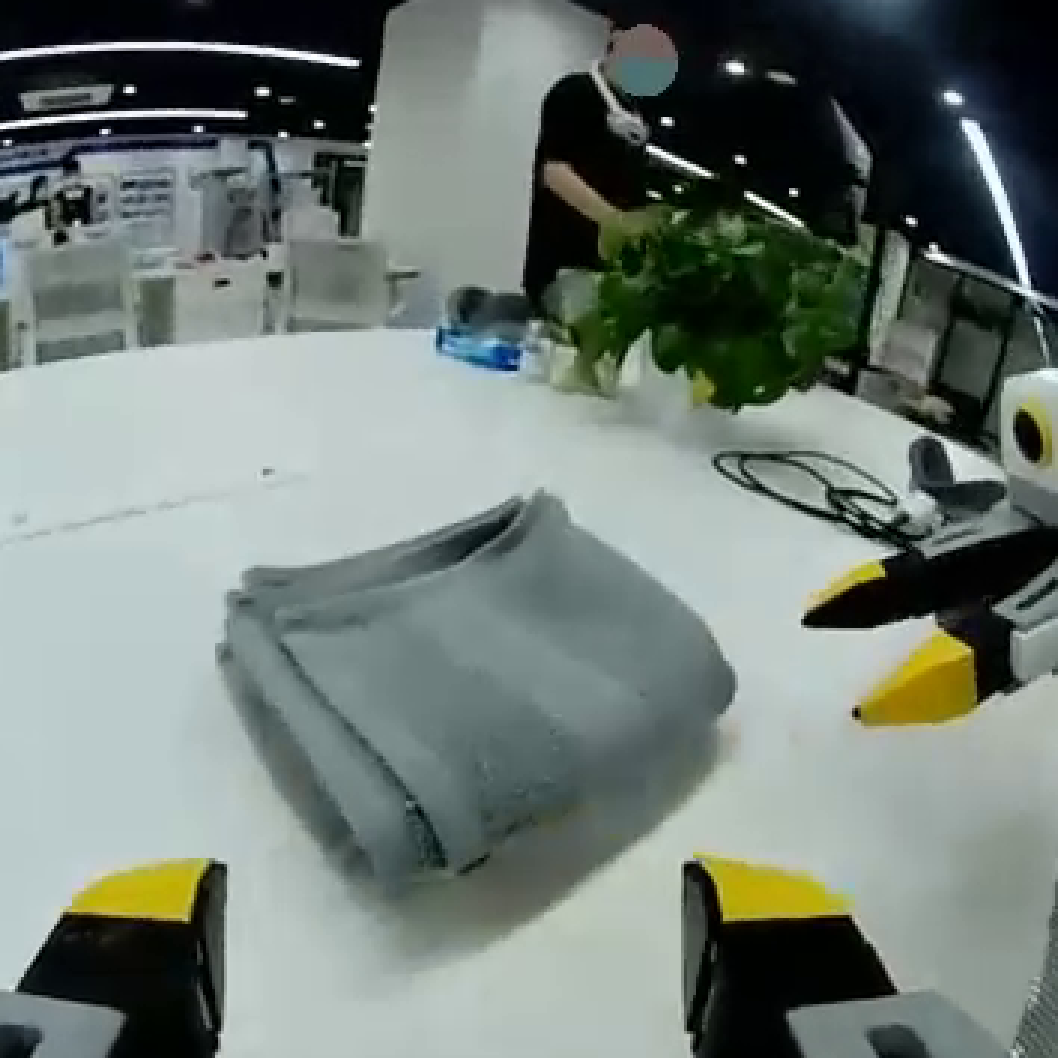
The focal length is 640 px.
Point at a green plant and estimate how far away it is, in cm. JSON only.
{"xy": [745, 300], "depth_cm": 63.1}
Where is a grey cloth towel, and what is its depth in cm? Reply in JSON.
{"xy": [452, 682], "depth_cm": 23.7}
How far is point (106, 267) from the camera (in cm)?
203.9
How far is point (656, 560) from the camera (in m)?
0.45
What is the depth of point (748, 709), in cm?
31.5
